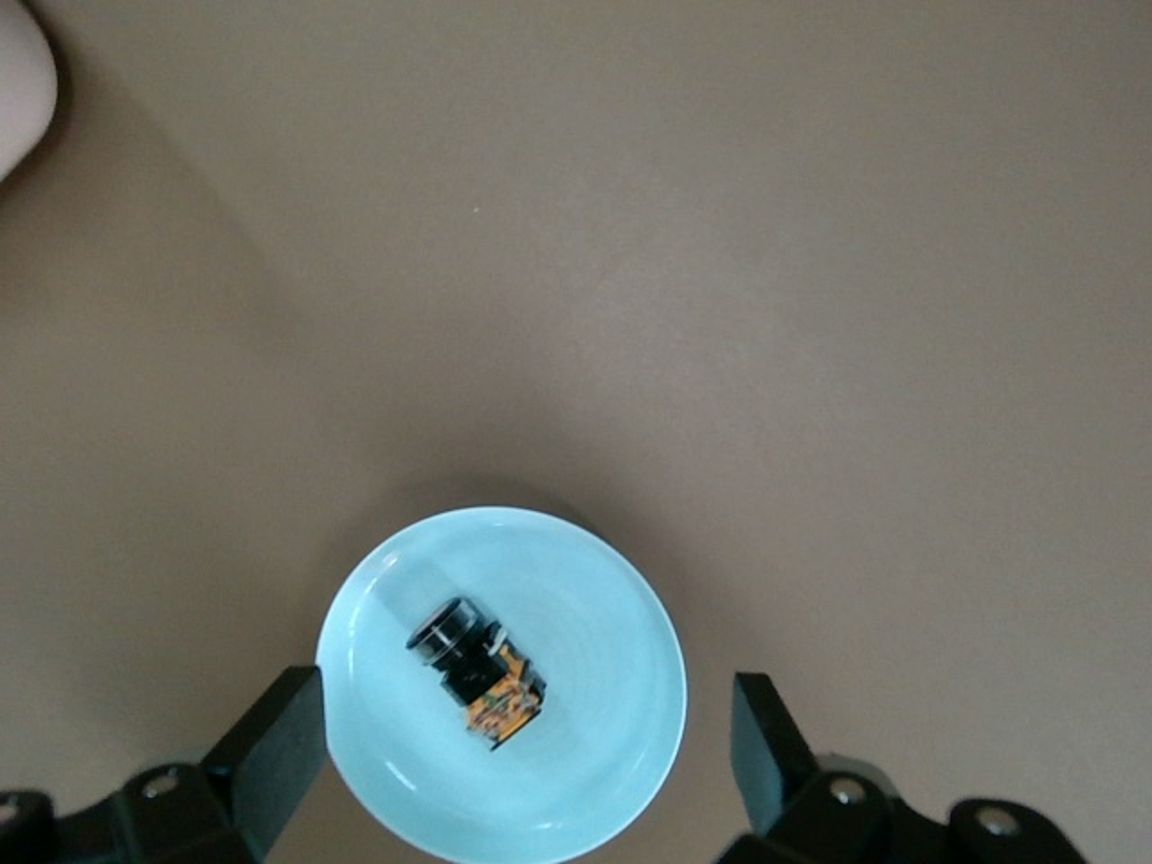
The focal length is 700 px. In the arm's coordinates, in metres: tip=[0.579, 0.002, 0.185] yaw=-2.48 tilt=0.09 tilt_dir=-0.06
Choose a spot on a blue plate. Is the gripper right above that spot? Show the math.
Blue plate: at (542, 800)
Where the gripper would land: (578, 536)
Error right in the picture ≈ -0.022 m
Error up in the picture ≈ -0.139 m
Picture right, in the arm's axes = (cos(yaw), sin(yaw)) = (cos(-2.48), sin(-2.48)) = (-0.789, -0.614)
Picture up, in the arm's axes = (-sin(yaw), cos(yaw)) = (0.614, -0.789)
Move = error right × picture right + error up × picture up = -0.022 × (-0.789, -0.614) + (-0.139) × (0.614, -0.789) = (-0.068, 0.123) m
Goal = tip + move = (0.579, 0.002) + (-0.068, 0.123) = (0.511, 0.125) m
Length of the move = √((-0.068)² + 0.123²) = 0.141 m
Lined up (within 0.02 m)? 0.141 ≥ 0.02, so no
